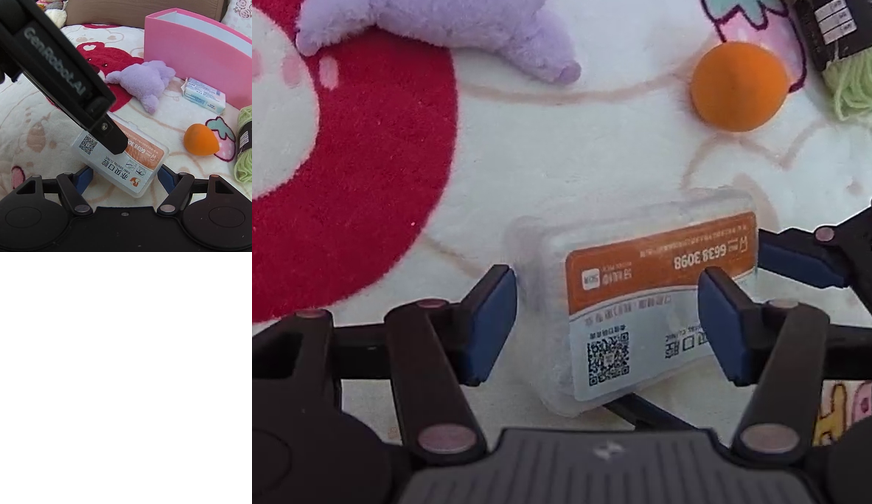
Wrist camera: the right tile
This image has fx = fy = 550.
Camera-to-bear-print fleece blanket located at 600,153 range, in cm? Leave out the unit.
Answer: 21.4
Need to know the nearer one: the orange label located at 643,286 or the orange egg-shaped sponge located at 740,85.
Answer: orange label
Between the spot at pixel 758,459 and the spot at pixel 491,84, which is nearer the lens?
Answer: spot at pixel 758,459
